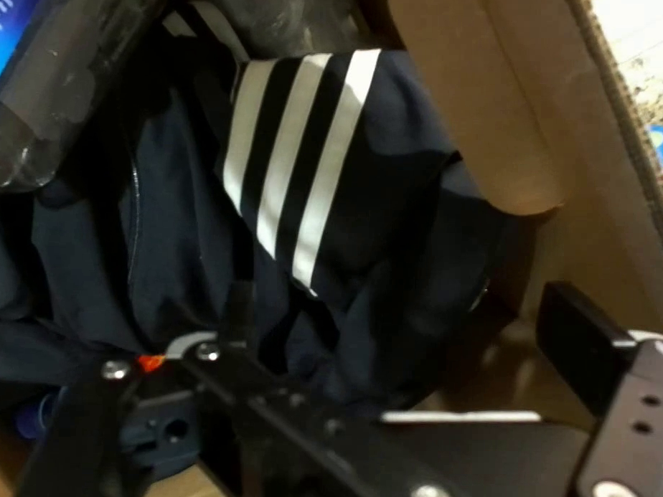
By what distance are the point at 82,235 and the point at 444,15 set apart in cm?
20.6

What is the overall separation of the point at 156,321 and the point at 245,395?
0.743ft

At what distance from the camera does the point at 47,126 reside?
222 mm

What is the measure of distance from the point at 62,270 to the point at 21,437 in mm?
211

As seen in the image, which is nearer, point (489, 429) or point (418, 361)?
point (489, 429)

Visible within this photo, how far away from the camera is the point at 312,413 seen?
0.089 metres

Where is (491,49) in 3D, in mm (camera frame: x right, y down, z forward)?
(53, -67, 180)

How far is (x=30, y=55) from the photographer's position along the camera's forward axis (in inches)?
7.56

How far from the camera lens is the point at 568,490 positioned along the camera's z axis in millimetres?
81

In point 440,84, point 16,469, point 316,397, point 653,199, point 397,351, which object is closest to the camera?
point 316,397

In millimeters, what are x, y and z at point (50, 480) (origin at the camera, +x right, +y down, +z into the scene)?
(-43, 35, 78)

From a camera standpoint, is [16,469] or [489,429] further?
[16,469]

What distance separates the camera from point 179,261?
28.3 centimetres

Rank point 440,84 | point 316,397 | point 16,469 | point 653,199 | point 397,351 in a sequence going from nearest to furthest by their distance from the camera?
point 316,397, point 653,199, point 440,84, point 397,351, point 16,469

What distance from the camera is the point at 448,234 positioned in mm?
215

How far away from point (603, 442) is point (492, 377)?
0.203 m

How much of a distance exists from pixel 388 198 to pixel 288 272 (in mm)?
61

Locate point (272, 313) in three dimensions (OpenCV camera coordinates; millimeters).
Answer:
(-30, 33, 268)

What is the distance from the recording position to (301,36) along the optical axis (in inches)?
10.57

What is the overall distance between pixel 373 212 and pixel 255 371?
12.5 cm

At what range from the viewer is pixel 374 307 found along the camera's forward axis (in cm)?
24.4

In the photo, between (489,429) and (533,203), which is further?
(533,203)

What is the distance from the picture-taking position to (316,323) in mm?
283
